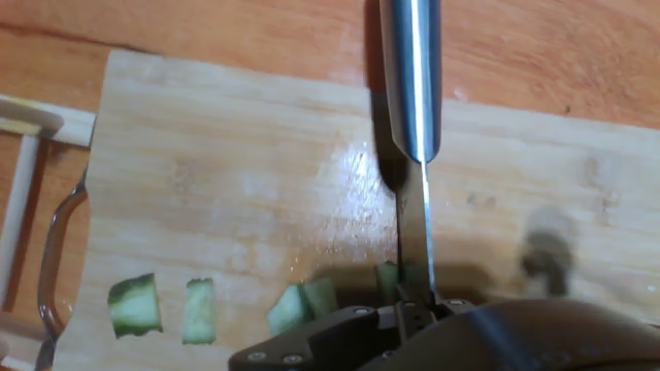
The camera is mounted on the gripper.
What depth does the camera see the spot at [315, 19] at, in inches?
The camera is 10.7in from the spot at [315, 19].
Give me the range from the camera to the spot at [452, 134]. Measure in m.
I'd say 0.268m.
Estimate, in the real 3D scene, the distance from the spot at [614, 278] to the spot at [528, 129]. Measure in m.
0.097m
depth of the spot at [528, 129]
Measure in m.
It's roughly 0.266m from the lens.
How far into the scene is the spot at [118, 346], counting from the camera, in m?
I'd say 0.246m.
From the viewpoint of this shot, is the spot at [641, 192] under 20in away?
Yep
